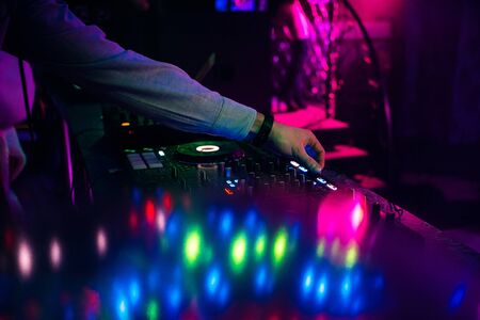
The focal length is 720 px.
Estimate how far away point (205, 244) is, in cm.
105.4
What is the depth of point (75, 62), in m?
1.31
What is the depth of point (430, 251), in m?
1.05
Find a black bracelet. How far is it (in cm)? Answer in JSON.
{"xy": [264, 131], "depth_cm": 137.7}
